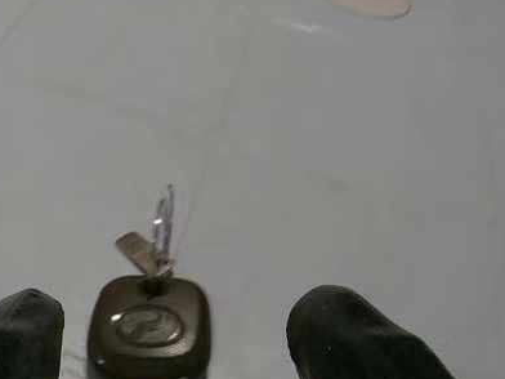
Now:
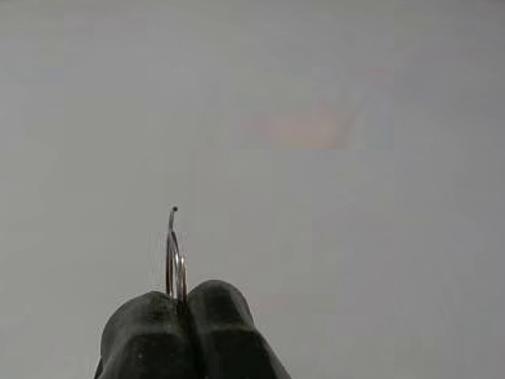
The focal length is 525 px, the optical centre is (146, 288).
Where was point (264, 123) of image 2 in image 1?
[317, 13]
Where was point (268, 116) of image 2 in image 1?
[321, 8]
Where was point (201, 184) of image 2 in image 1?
[250, 63]
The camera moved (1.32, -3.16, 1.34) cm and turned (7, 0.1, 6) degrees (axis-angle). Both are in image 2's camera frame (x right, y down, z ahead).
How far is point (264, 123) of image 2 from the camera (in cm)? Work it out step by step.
Match in image 1: (317, 13)
Lens distortion: small
Corrected for the turn = (317, 13) rotated by (-7, -0.1, -6) degrees = (282, 75)
Disparity in y = 75 − 123 = -48 px
Pixels from centre = 75 − 288 = -213 px
Depth = (focal length × move down − pixels from centre × move ahead) ÷ disparity = (525 × (-3.16) − (-213) × 1.34) ÷ (-48) = (-1659 − (-285.42)) ÷ (-48) = -1373.58 ÷ (-48) = 28.6 cm
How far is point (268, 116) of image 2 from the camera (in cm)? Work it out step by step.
Match in image 1: (321, 8)
Lens distortion: small
Corrected for the turn = (321, 8) rotated by (-7, -0.1, -6) degrees = (285, 70)
Disparity in y = 70 − 116 = -46 px
Pixels from centre = 70 − 288 = -218 px
Depth = (focal length × move down − pixels from centre × move ahead) ÷ disparity = (525 × (-3.16) − (-218) × 1.34) ÷ (-46) = (-1659 − (-292.12)) ÷ (-46) = -1366.88 ÷ (-46) = 29.7 cm
